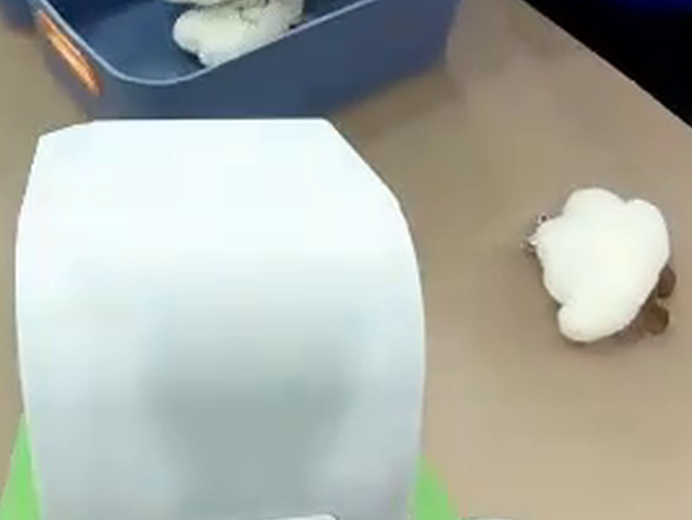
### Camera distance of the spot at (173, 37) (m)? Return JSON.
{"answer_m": 0.671}

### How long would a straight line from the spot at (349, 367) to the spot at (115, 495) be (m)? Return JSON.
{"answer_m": 0.030}

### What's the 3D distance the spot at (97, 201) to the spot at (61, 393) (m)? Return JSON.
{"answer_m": 0.022}

